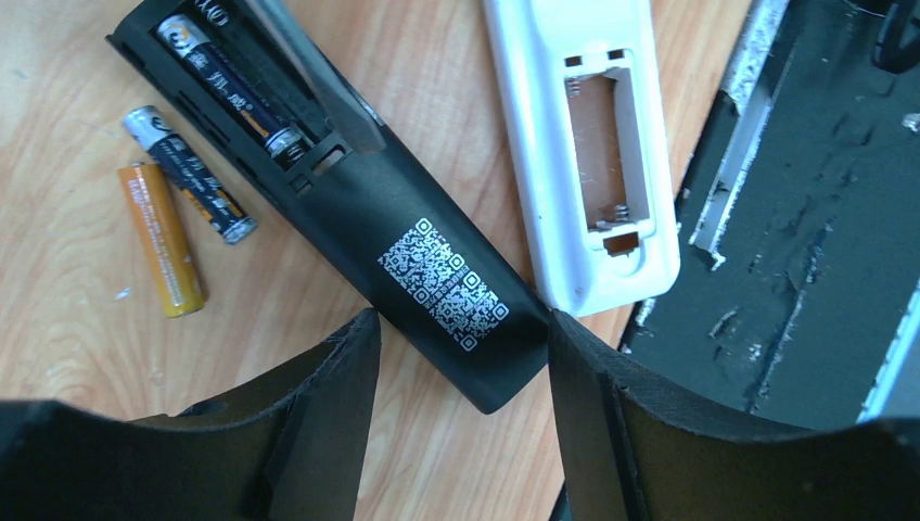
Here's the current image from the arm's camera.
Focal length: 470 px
Operator: From the camera's view, which side of the gripper, left or right, is opposite the side the dark battery near (183,167) is on?
Robot: right
Operator: Because of the orange battery near (144,187), which side of the frame is the risky lane, left or right?
Robot: left
